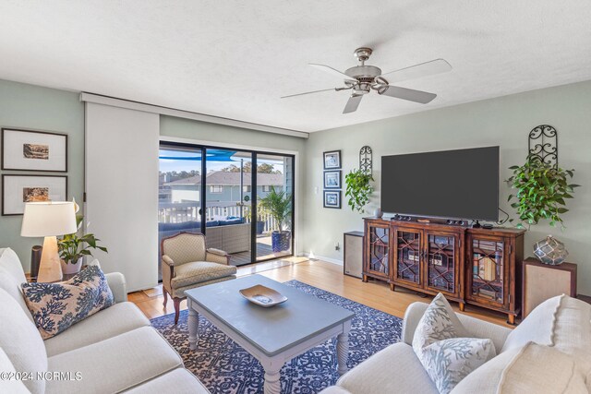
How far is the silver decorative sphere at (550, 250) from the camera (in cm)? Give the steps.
Endpoints: (533, 250), (567, 250)
Real size: about 32.4 cm
Size in pixels = 567 - 533 = 34 px
Focal length: about 300 px
Distance = focal length * real size / size in pixels = 300 * 32.4 / 34 = 285.9 cm
